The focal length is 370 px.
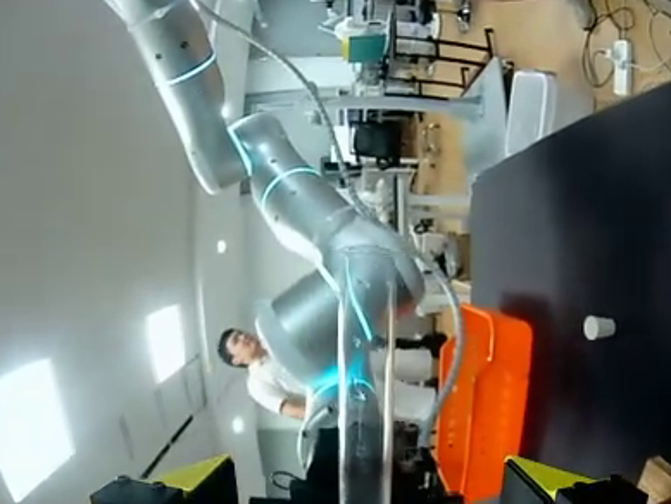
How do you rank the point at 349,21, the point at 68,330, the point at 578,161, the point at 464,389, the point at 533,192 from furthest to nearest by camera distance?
the point at 349,21 > the point at 68,330 > the point at 464,389 > the point at 533,192 > the point at 578,161

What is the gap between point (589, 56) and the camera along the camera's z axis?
112.2cm

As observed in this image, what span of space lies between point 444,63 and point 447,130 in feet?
2.607

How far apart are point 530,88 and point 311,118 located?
1.431 m

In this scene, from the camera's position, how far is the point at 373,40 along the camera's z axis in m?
2.204

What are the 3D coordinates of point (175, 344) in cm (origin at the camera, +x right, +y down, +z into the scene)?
(-150.3, 78.9, 309.5)

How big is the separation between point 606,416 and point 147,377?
121.37 inches

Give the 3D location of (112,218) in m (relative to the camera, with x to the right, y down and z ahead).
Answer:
(-1.623, -0.326, 2.335)

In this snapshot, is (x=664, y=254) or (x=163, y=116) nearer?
(x=664, y=254)

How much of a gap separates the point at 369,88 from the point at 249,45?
8.122ft

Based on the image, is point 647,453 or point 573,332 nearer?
point 647,453

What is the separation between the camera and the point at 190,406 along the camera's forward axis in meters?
3.320

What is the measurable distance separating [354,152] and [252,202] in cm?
183.7

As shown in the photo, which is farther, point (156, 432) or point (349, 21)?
point (349, 21)

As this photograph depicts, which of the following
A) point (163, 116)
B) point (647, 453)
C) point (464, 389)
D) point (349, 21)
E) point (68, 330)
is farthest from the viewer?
point (349, 21)

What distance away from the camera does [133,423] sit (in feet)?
7.349

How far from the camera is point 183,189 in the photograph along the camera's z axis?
142.16 inches

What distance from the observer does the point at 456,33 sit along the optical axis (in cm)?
290.1

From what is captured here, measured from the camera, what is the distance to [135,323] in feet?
8.342

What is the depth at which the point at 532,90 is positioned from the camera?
1.329 meters

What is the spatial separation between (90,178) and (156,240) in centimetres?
105.2

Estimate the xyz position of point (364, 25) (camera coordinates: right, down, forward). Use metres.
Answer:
(0.257, -2.595, 3.552)

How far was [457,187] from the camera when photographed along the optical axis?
3.082 meters
